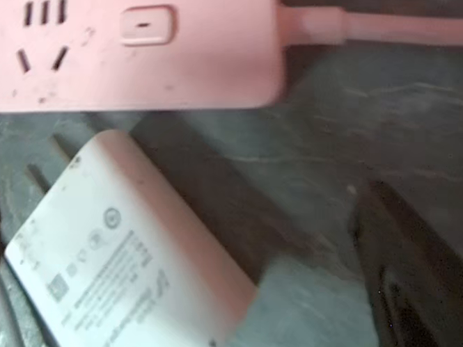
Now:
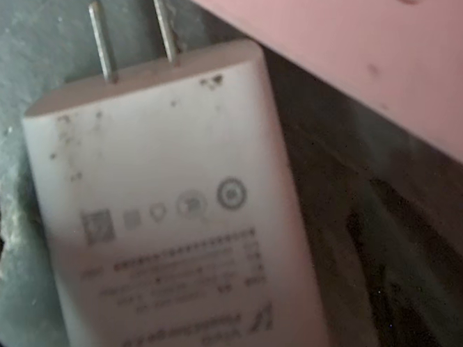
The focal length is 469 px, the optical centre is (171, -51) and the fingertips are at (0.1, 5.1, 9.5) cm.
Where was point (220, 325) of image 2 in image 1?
[142, 303]
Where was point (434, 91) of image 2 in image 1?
[202, 79]
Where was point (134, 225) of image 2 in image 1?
[74, 273]
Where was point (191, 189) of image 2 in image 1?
[91, 230]
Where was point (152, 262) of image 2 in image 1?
[92, 289]
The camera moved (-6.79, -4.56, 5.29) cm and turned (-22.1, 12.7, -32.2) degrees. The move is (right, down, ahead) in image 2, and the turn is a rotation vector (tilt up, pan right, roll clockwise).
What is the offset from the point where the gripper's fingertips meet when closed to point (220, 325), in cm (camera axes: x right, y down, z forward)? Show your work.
Same point in image 1: (142, 303)
Lens distortion: small
Corrected for the turn = (142, 303) rotated by (22.1, -12.7, 32.2) degrees = (-70, 10)
Disparity in y = 10 - 325 = -315 px
Pixels from centre = 10 - (-51) = 61 px
Depth = (focal length * move down - pixels from centre * move ahead) / disparity = (469 * (-4.56) - 61 * 5.29) / (-315) = (-2138.64 - 322.69) / (-315) = -2461.33 / (-315) = 7.8 cm
Right of the camera ≈ 0.8 cm
Down from the camera ≈ 5.8 cm
From the fingertips = (right, down, depth) - fingertips = (0.8, 5.8, 7.8) - (0.1, 5.1, 9.5) = (0.7, 0.7, -1.7) cm
Would the fingertips close on that exact spot? yes
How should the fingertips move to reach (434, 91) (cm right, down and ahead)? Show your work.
Same point in image 1: (202, 79)
Lens distortion: small
Corrected for the turn = (202, 79) rotated by (22.1, -12.7, 32.2) degrees = (78, -128)
Disparity in x = 78 - 434 = -356 px
Pixels from centre = 78 - 171 = -93 px
Depth = (focal length * move right - pixels from centre * move ahead) / disparity = (469 * (-6.79) - (-93) * 5.29) / (-356) = (-3184.51 - (-491.97)) / (-356) = -2692.54 / (-356) = 7.6 cm
Right of the camera ≈ 4.2 cm
Down from the camera ≈ 2.1 cm
From the fingertips = (right, down, depth) - fingertips = (4.2, 2.1, 7.6) - (0.1, 5.1, 9.5) = (4.1, -3.0, -1.9) cm
Would the fingertips close on that exact spot? no
